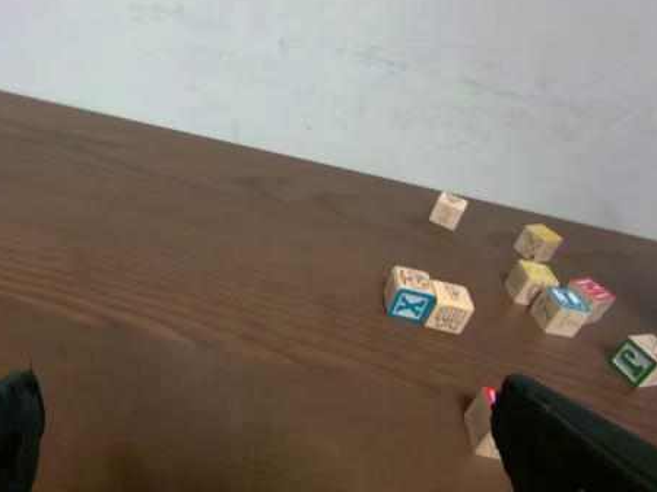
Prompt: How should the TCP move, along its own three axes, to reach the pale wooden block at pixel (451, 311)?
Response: 143 millimeters to the right, 149 millimeters down and 236 millimeters forward

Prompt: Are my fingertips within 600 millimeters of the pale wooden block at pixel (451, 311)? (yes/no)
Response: Yes

